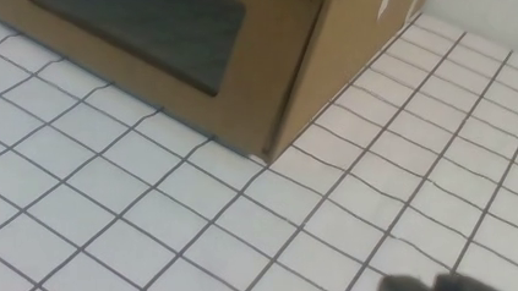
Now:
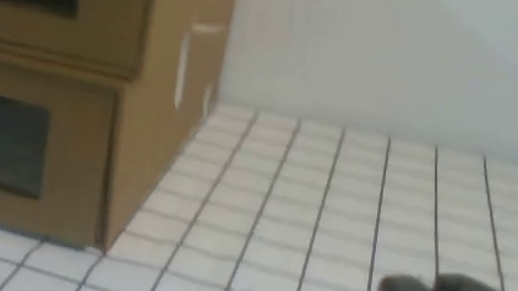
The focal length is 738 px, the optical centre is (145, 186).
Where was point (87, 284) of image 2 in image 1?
[245, 194]
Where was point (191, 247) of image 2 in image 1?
[359, 178]
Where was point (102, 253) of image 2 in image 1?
[266, 165]
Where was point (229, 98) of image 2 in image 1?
[436, 9]
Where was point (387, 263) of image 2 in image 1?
out of view
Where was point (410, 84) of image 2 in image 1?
out of view
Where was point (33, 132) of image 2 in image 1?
[226, 30]
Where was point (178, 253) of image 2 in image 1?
[344, 181]
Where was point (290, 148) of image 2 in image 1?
[493, 84]
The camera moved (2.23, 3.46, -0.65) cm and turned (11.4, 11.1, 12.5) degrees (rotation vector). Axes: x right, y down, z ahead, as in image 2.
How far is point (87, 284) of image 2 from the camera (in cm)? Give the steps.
Match in image 1: (245, 194)
Lens distortion: small
With the camera's turn undone = (245, 194) rotated by (-11.4, -11.1, -12.5) degrees = (118, 335)
Shift in y = 335 - 284 = 51 px
Pixels from centre = 335 - 186 = 149 px
Depth = (focal length * move down - pixels from centre * move ahead) / shift = (738 * 3.46 - 149 * (-0.65)) / 51 = (2553.48 - (-96.85)) / 51 = 2650.33 / 51 = 52.0 cm
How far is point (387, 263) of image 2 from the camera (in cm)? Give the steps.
Match in image 1: out of view, so can't triangulate
Depth ≈ 59.2 cm
